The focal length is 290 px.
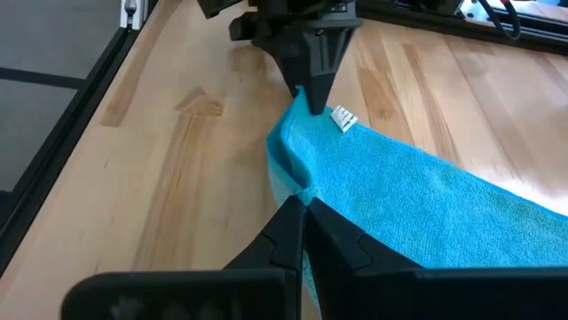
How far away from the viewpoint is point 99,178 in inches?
7.60

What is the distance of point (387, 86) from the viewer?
0.31 metres

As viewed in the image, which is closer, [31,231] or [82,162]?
[31,231]

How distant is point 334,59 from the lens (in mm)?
236

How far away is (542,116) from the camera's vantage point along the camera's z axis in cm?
33.0

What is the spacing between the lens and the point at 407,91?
1.029 ft

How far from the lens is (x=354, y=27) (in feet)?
0.72

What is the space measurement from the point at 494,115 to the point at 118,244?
37.6 centimetres

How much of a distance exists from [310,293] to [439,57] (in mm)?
344

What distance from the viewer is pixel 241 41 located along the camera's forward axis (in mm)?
313

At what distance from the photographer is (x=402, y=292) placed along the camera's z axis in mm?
40

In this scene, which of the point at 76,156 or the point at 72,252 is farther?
the point at 76,156

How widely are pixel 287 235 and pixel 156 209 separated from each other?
5.56 inches

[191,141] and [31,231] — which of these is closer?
[31,231]

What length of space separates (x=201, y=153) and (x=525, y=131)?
0.34 metres

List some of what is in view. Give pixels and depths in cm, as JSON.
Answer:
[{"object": "small white tag", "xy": [343, 119], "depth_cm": 25.5}]

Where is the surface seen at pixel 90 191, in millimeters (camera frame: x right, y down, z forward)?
(-124, 20, 187)

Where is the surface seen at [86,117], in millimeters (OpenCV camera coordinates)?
(-150, -33, 220)
